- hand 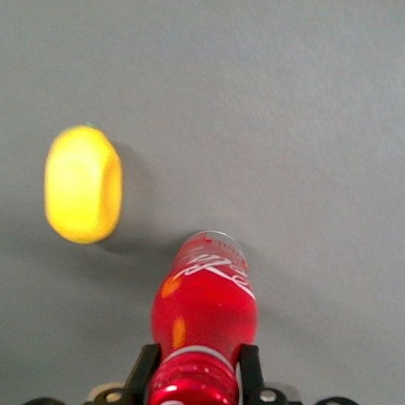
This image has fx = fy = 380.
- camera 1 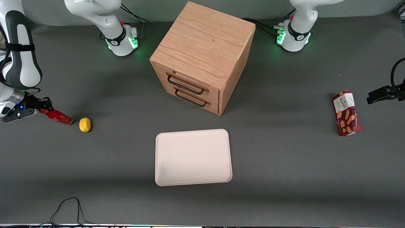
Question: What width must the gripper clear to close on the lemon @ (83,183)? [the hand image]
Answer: Around 4.9 cm.

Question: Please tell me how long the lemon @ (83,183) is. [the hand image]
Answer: Around 7.8 cm.

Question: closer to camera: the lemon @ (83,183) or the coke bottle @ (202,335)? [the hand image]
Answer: The coke bottle.

